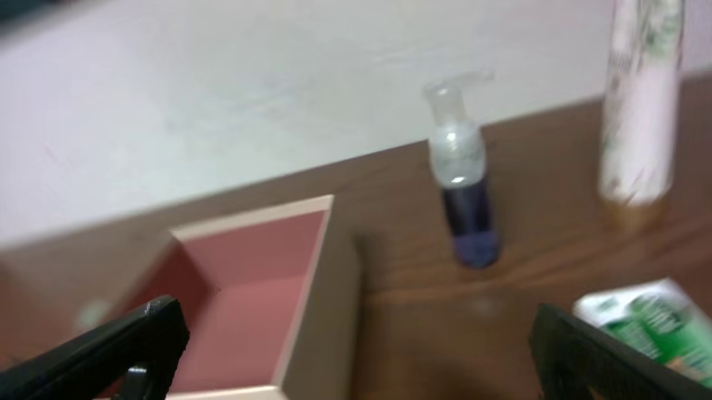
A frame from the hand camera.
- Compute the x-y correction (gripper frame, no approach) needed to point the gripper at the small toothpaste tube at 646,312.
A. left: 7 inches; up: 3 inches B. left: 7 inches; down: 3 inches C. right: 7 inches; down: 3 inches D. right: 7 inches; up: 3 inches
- C.
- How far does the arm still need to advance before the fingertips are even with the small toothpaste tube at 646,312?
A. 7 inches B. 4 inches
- B.
